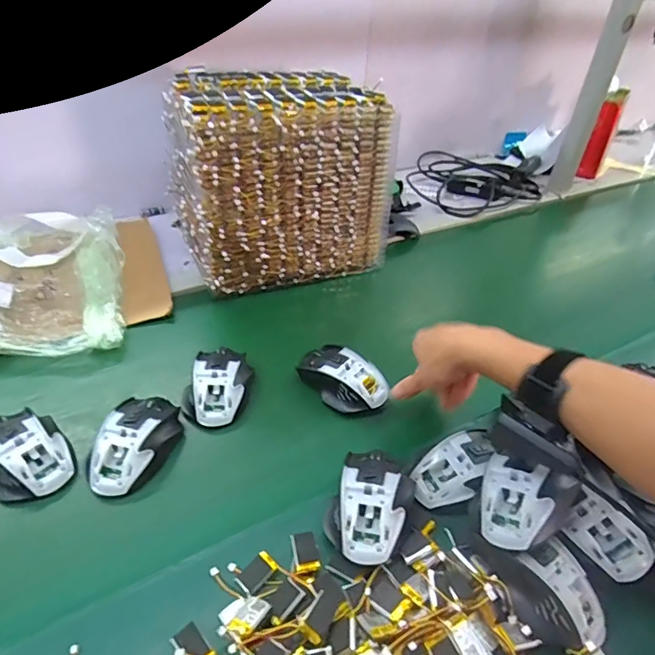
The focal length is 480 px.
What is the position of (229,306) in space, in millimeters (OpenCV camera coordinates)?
(-150, -32, 723)

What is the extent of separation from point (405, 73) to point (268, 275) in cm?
70.1

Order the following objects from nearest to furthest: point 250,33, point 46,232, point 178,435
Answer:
point 178,435 < point 46,232 < point 250,33

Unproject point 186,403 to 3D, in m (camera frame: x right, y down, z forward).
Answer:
(-0.159, 0.086, 0.540)

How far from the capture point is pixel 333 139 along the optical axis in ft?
2.17

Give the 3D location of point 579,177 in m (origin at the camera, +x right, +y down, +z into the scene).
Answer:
(0.673, -0.401, 1.271)

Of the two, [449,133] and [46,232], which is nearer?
[46,232]

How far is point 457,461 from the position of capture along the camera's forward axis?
1.535 ft

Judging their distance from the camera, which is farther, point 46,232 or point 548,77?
point 548,77

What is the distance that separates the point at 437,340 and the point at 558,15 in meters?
1.19

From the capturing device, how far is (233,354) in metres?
0.60

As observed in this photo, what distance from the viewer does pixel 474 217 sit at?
3.355 ft

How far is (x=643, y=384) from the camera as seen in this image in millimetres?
325

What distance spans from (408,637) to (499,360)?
0.742 feet

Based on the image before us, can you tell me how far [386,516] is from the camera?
1.341 ft

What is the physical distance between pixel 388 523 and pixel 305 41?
3.549 ft

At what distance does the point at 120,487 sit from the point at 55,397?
171 millimetres

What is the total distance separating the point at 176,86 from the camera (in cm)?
69.3

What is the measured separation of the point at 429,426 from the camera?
57.3 cm

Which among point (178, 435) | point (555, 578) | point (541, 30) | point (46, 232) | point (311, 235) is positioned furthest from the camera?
point (541, 30)

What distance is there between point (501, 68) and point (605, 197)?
0.44m

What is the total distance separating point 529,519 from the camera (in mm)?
387
